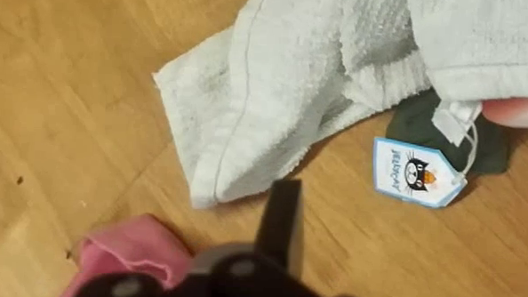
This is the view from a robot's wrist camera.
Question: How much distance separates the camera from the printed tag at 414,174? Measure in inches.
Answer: 13.5 in

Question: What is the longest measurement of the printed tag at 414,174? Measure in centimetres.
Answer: 5.1 cm

